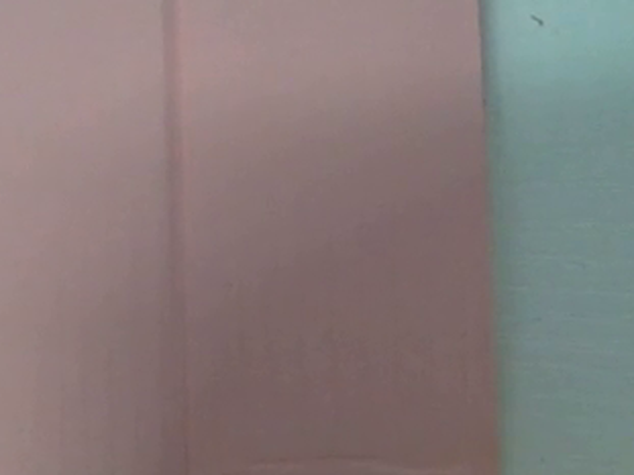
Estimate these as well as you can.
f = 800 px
1. Estimate how far the spot at pixel (x=614, y=133) lies from the spot at pixel (x=164, y=398) in the physical scene.
[A] 2cm
[B] 6cm
[C] 3cm
[D] 4cm
[B] 6cm
2. Is the separation between the spot at pixel (x=526, y=166) and the camera under 20cm?
[A] No
[B] Yes
[B] Yes
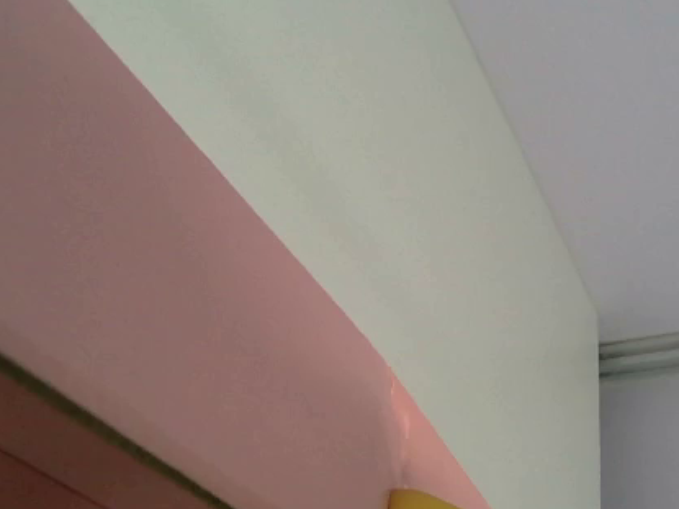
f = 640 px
3. Estimate how far the spot at pixel (x=447, y=139) lies from the spot at pixel (x=557, y=30) in the physical scene.
[A] 8cm
[B] 19cm
[C] 12cm
[D] 31cm
[C] 12cm
4. Is the separation between the spot at pixel (x=193, y=282) and the camera under 14cm?
[A] Yes
[B] No
[A] Yes
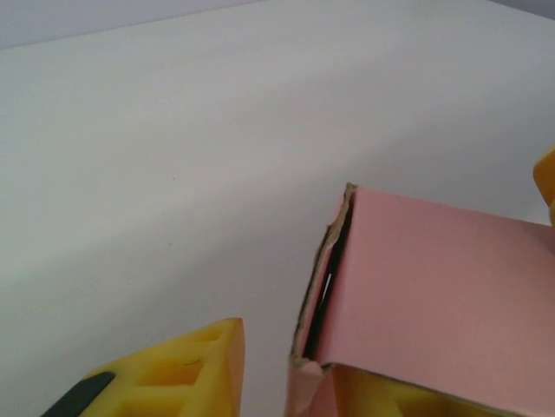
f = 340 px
5. Estimate how far the spot at pixel (x=499, y=84) lies from the spot at pixel (x=30, y=333) in the physical scene.
[A] 28cm
[B] 42cm
[B] 42cm
6. Is the separation between the spot at pixel (x=30, y=333) and the camera under 30cm?
[A] Yes
[B] No
[A] Yes
